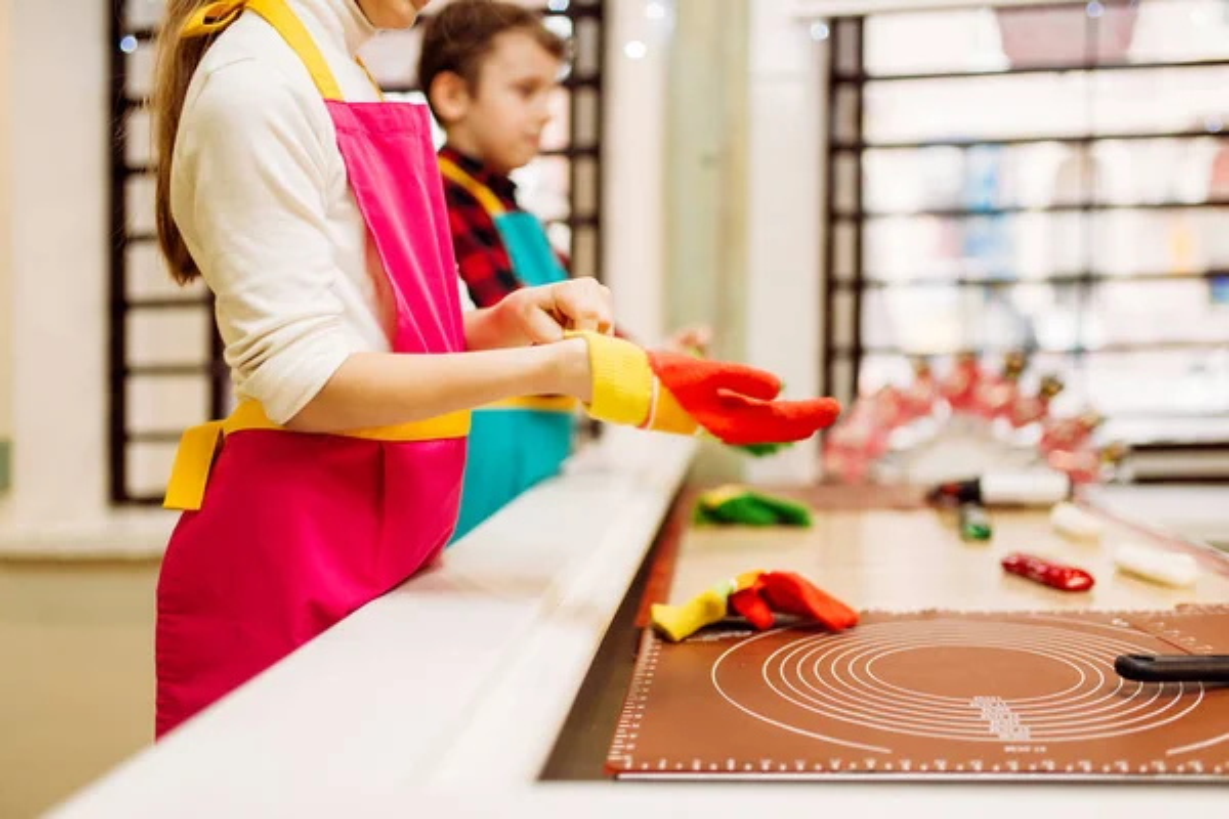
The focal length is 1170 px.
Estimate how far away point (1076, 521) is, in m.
1.35
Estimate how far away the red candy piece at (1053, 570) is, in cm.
105.9
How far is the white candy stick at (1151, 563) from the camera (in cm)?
106.7
